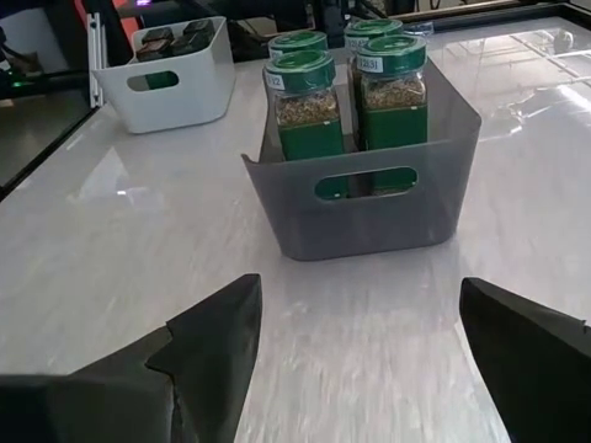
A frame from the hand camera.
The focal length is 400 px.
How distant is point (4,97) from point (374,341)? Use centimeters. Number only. 84.1
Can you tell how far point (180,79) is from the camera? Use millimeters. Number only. 461
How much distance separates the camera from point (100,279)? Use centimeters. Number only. 28.0
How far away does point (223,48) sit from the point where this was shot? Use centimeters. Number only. 54.7
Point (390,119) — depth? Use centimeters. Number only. 26.8
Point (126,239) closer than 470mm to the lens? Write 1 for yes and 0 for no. 1
